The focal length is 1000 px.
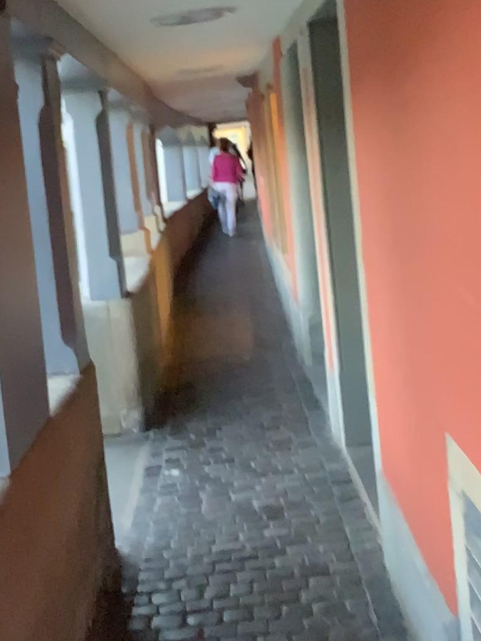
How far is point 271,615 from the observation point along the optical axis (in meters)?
3.13

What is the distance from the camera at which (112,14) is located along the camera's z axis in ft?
13.3

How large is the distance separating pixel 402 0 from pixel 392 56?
0.18 m

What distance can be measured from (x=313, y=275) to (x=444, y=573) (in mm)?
2387

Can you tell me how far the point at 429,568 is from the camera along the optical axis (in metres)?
2.62

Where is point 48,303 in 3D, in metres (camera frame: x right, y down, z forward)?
(-0.65, -0.06, 3.36)

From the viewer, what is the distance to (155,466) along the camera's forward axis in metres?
4.73

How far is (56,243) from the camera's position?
11.2 ft

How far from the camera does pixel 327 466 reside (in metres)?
4.47

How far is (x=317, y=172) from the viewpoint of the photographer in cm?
459

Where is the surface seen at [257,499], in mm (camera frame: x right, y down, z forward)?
(68, 732, 4129)

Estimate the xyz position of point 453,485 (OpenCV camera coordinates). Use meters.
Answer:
(0.46, 0.35, 2.19)

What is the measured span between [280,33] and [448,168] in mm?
3182

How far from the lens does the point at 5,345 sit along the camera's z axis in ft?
7.82

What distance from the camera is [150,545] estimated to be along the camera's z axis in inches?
149
